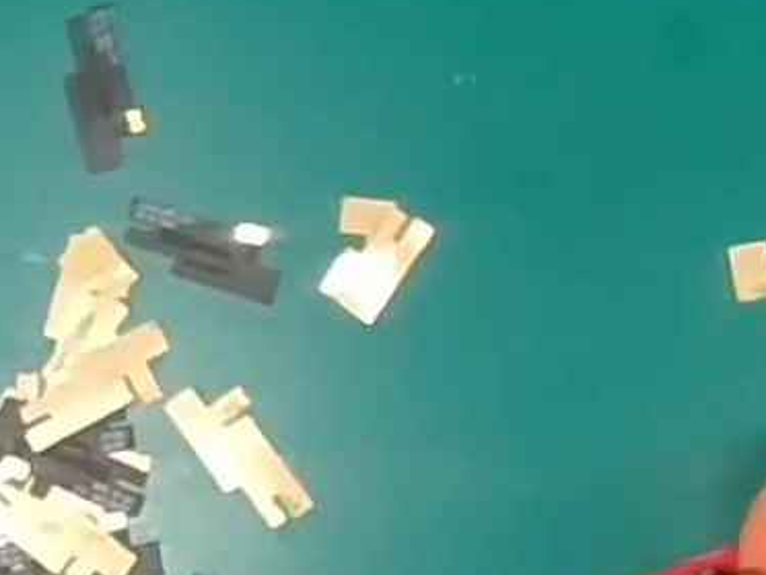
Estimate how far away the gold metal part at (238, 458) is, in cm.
33.1
